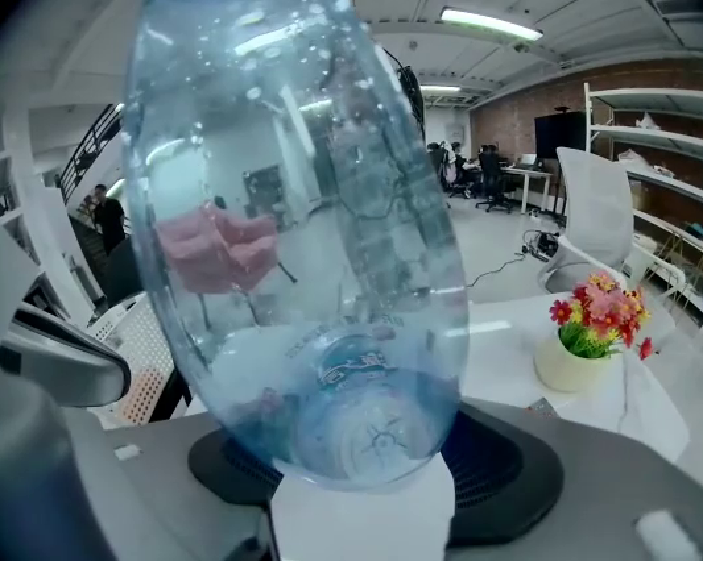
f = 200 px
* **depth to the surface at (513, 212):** 109 in
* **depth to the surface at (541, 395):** 8 in
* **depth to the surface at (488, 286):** 47 in
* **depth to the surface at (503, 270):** 52 in
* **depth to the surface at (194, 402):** 13 in
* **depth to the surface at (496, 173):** 108 in
